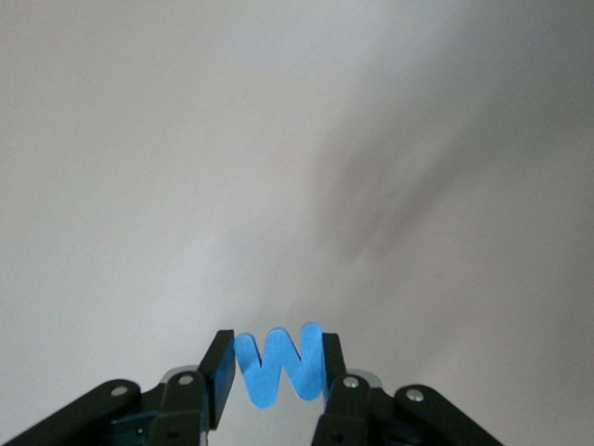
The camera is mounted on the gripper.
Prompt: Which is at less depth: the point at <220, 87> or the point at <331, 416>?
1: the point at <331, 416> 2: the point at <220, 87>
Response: 1

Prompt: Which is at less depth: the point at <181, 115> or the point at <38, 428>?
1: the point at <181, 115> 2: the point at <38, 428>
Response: 2

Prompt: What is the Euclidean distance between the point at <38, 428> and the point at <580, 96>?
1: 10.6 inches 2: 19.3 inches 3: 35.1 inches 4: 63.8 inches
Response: 1

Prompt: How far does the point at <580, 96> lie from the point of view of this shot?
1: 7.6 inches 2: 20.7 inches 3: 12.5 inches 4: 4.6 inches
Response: 1

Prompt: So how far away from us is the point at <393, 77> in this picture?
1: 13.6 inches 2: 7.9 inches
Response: 2

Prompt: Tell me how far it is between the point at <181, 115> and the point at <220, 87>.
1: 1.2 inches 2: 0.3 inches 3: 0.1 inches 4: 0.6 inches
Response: 1

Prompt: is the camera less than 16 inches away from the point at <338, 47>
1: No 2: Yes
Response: 2

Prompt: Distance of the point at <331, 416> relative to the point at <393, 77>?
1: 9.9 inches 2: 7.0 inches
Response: 2

